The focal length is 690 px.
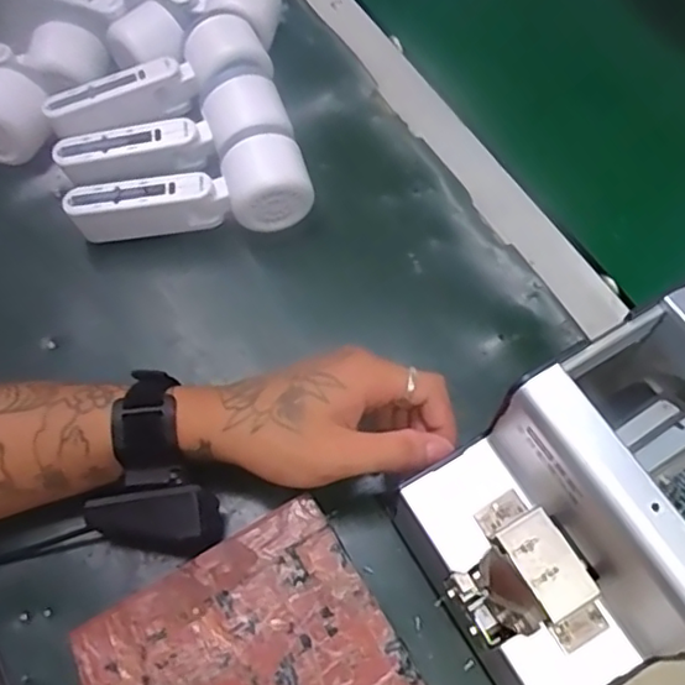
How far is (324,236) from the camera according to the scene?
0.50 meters

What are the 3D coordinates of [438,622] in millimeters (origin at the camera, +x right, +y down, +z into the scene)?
(54, 158, 392)

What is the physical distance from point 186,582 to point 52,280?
24.4cm

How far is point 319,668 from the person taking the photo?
345mm

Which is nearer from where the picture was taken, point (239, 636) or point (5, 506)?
point (239, 636)

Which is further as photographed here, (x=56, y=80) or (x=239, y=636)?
(x=56, y=80)

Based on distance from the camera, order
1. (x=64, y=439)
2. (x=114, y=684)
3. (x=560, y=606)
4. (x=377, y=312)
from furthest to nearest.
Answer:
(x=377, y=312) > (x=64, y=439) > (x=114, y=684) > (x=560, y=606)

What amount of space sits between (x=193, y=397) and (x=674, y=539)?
0.25 metres

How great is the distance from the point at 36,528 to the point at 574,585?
30.0 cm

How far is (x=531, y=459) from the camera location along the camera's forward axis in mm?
343

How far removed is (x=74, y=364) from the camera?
0.46 m

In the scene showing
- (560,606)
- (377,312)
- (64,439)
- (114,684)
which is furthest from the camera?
(377,312)

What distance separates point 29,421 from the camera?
1.243 ft

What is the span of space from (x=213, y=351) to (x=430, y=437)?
0.17m

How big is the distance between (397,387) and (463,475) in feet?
0.20

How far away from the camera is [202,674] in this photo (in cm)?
34.5

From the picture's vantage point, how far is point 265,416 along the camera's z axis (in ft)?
1.22

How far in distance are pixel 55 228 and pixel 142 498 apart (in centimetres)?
22.3

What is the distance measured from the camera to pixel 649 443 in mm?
314

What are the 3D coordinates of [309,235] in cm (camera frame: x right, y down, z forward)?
(-2.4, -7.8, 50.4)

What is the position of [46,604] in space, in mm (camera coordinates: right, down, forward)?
(-169, 149, 396)

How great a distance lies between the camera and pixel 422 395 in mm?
386

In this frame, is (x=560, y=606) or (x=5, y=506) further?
(x=5, y=506)
